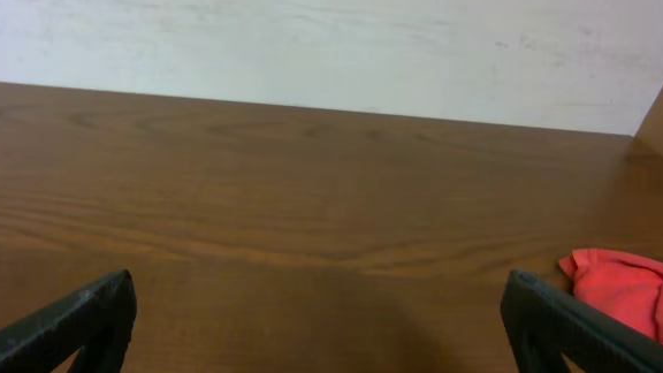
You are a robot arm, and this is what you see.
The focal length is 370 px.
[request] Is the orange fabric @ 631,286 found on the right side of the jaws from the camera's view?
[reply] yes
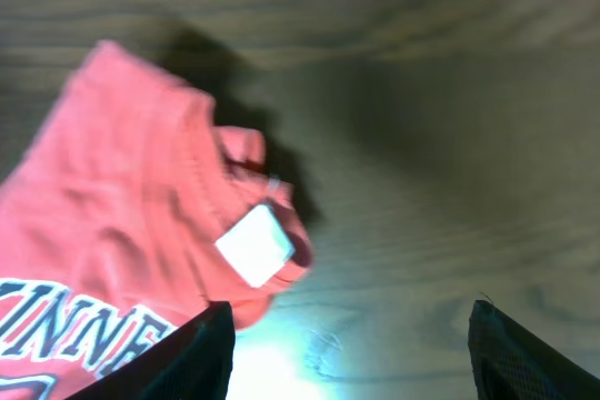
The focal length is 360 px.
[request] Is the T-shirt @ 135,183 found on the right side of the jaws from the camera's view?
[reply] no
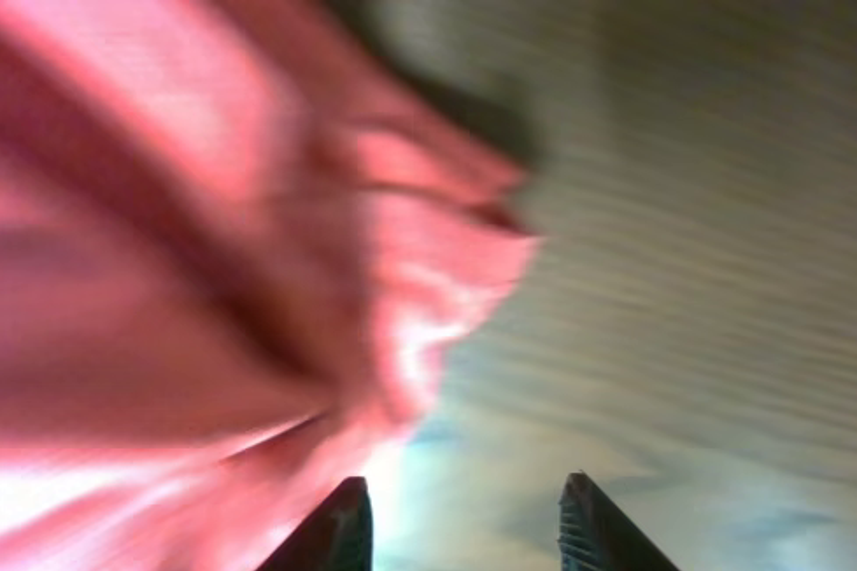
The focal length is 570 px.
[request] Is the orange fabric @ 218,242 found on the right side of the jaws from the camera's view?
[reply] no
